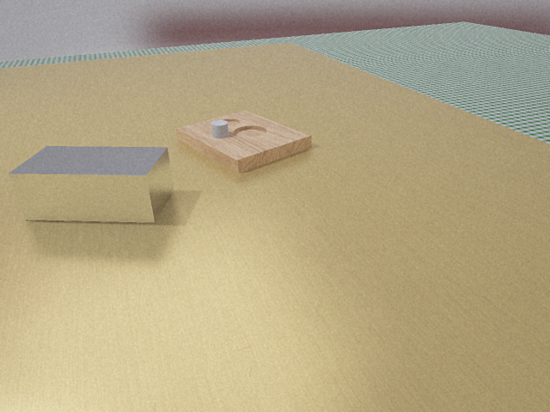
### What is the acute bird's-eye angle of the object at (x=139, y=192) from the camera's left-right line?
approx. 4 deg

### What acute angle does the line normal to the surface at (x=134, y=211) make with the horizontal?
approx. 0 deg

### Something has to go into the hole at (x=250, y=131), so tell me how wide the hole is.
approx. 5 cm

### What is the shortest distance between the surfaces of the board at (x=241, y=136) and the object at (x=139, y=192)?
approx. 8 cm

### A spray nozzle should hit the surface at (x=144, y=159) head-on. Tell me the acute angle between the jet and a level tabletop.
approx. 90 deg

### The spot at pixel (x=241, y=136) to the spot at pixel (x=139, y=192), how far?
approx. 23 cm

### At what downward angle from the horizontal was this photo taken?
approx. 30 deg

